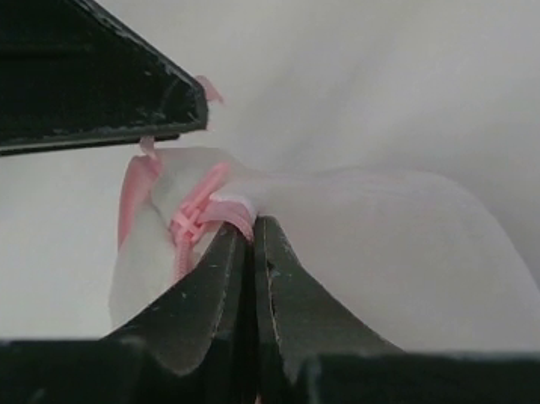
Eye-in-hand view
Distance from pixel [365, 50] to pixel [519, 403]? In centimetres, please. Looks like 35.7 centimetres.
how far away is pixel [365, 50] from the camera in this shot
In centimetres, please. The depth is 37.1 centimetres.
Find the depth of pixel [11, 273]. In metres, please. That's 0.415 metres.
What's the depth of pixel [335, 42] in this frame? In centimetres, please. Pixel [335, 42] sits about 38.3 centimetres away.
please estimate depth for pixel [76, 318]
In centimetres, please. Its depth is about 37.6 centimetres.
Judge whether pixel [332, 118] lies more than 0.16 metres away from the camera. yes
